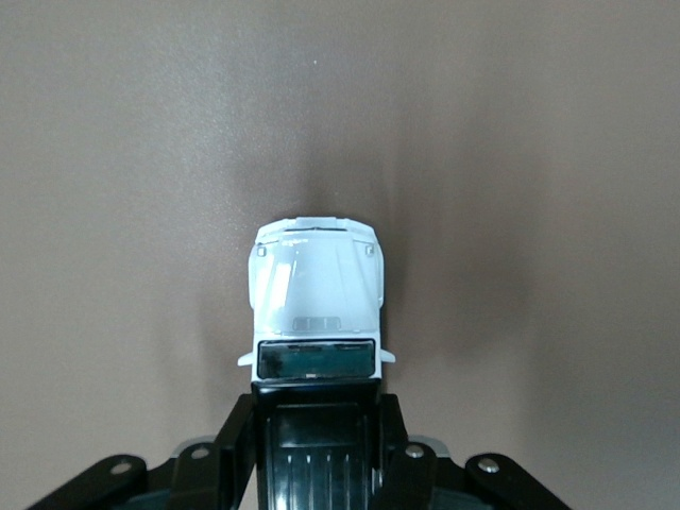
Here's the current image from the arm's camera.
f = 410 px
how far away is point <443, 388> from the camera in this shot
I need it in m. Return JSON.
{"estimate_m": 0.188}
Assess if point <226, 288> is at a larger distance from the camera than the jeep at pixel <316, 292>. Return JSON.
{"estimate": true}
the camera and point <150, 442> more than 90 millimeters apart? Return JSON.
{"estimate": true}
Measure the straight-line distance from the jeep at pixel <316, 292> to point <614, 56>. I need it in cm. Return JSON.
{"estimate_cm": 15.5}
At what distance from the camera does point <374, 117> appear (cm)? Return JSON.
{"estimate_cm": 16.6}
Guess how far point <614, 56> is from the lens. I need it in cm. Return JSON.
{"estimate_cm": 16.7}
